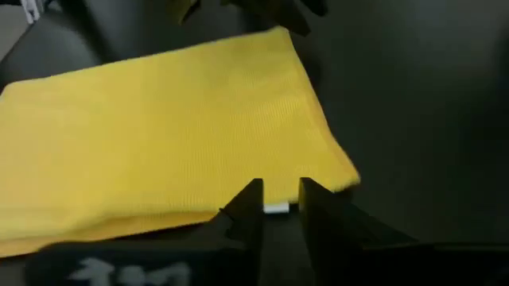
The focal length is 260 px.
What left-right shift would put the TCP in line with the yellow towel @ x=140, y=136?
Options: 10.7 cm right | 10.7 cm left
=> 10.7 cm left
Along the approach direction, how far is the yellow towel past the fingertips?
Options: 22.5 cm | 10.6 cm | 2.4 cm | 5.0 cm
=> 10.6 cm
